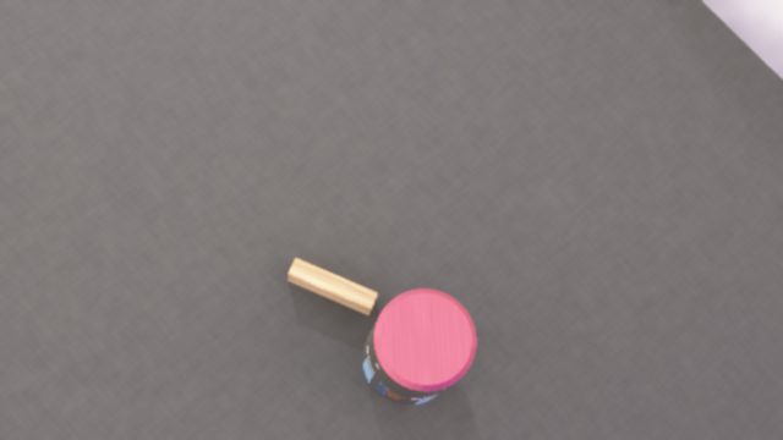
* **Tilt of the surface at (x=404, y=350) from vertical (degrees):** 90
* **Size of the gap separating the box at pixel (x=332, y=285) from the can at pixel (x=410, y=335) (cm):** 1.1
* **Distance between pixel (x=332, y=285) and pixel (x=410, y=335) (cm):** 11.2
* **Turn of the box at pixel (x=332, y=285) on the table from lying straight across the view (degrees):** 22
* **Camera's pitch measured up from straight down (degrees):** 17
